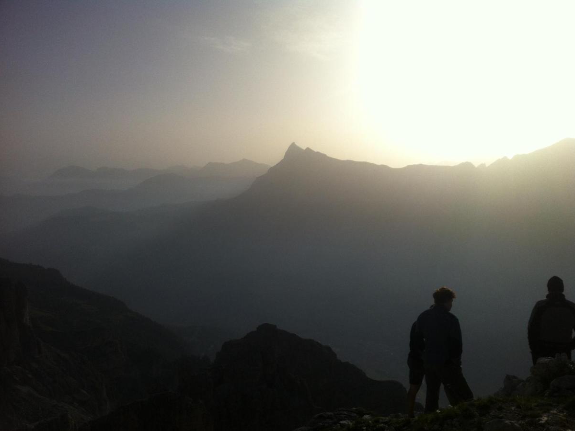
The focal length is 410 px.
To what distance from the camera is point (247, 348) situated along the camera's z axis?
6769cm

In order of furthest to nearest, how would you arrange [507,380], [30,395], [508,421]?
[30,395] > [507,380] > [508,421]

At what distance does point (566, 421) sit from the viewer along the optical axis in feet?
29.1

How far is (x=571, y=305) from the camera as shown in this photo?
1199 cm

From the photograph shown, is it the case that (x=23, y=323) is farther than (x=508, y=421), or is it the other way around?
(x=23, y=323)

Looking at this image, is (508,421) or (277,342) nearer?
(508,421)

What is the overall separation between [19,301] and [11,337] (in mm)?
8071

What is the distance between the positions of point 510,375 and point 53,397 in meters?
65.3

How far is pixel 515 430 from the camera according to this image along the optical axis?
8372 mm

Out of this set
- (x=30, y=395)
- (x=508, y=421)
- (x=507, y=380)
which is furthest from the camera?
(x=30, y=395)

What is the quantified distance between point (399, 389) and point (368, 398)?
5211 mm

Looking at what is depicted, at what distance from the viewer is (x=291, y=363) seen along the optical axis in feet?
236

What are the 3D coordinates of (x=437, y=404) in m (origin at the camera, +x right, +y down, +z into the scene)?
(4.21, 5.32, 11.55)

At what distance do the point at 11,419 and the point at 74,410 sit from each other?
11.0 meters

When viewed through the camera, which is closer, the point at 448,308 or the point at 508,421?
the point at 508,421

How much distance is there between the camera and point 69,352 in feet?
248

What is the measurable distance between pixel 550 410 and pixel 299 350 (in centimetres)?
6835

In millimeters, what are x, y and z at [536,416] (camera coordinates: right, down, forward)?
(5658, 4568, 9348)

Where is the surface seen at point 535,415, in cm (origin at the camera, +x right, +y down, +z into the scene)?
(566, 456, 939)

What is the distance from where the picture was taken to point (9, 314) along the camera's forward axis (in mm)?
64406

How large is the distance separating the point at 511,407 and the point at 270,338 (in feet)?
225

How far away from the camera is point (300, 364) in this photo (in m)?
72.1

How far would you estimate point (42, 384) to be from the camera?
61370mm
